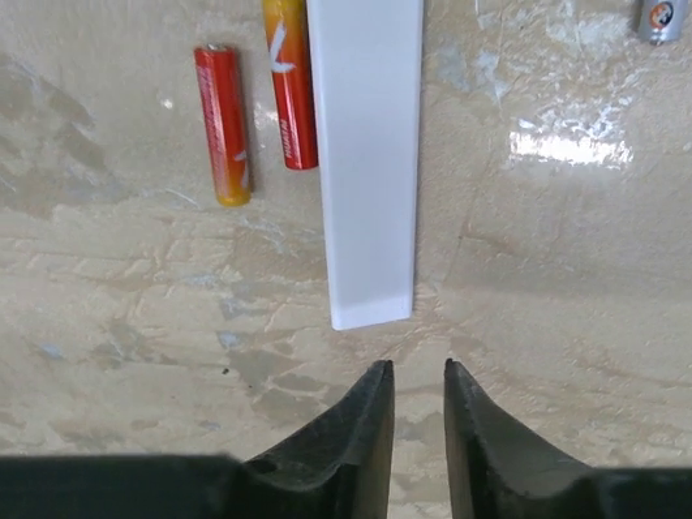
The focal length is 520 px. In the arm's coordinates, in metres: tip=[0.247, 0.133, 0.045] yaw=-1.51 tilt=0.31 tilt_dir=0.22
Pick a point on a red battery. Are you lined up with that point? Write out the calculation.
Red battery: at (216, 61)
Going straight down, the gripper lands at: (424, 301)
Error right in the image ~ -0.052 m
Error up in the image ~ 0.078 m
Image right, in the arm's axes = (cos(yaw), sin(yaw)) = (cos(-1.51), sin(-1.51)) = (0.061, -0.998)
Image up, in the arm's axes = (-sin(yaw), cos(yaw)) = (0.998, 0.061)
Move = error right * image right + error up * image up = -0.052 * (0.061, -0.998) + 0.078 * (0.998, 0.061) = (0.075, 0.057) m
New position = tip + move = (0.247, 0.133) + (0.075, 0.057) = (0.322, 0.190) m
Length of the move = sqrt(0.075**2 + 0.057**2) = 0.094 m
Lined up (within 0.02 m)? 0.094 >= 0.02, so no
